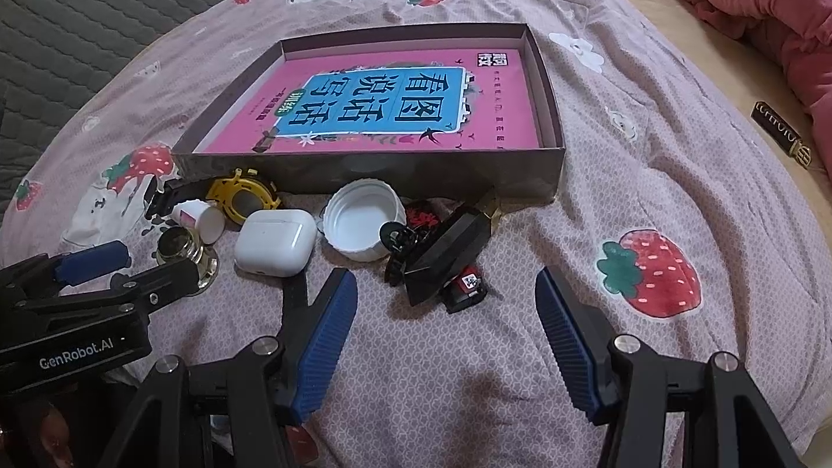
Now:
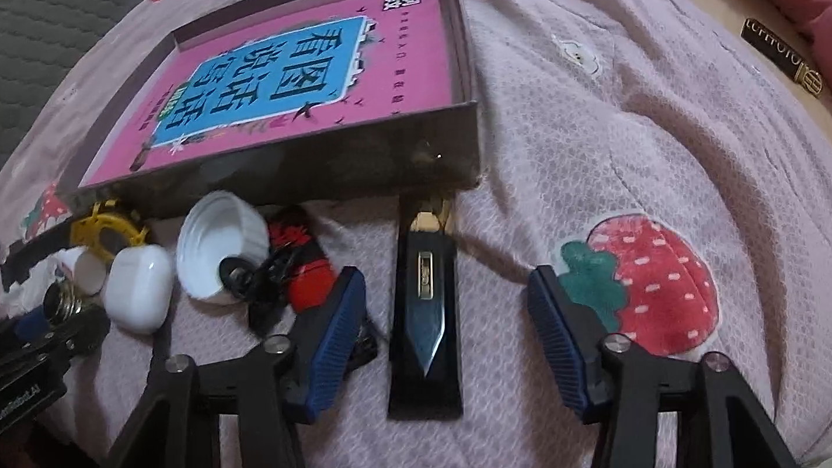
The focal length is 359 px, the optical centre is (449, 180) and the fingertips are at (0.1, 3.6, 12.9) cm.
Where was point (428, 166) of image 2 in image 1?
[522, 186]
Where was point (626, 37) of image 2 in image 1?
[657, 112]
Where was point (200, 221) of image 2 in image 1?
[345, 198]
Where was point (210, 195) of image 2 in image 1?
[361, 181]
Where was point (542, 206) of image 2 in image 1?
[593, 219]
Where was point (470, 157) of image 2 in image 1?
[552, 184]
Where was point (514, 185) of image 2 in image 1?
[578, 203]
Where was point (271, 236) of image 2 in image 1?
[408, 217]
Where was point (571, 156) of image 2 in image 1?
[613, 191]
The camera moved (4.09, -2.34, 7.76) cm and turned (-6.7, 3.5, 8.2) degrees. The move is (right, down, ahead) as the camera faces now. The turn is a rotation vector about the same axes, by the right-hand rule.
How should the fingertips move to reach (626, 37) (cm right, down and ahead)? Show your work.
Same point in image 1: (657, 112)
Lens distortion: too large to triangulate
Estimated depth: about 21.8 cm
Right of the camera: about 12.6 cm
Down from the camera: about -10.2 cm
Offset = (right, down, depth) - fingertips = (12.6, -10.2, 21.8) - (0.1, 3.6, 12.9) = (12.5, -13.8, 8.9) cm
Between the fingers? no
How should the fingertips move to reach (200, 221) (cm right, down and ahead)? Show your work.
Same point in image 1: (345, 198)
Lens distortion: too large to triangulate
Estimated depth: about 14.2 cm
Right of the camera: about -12.0 cm
Down from the camera: about 1.9 cm
Offset = (right, down, depth) - fingertips = (-12.0, 1.9, 14.2) - (0.1, 3.6, 12.9) = (-12.1, -1.7, 1.3) cm
Between the fingers? no
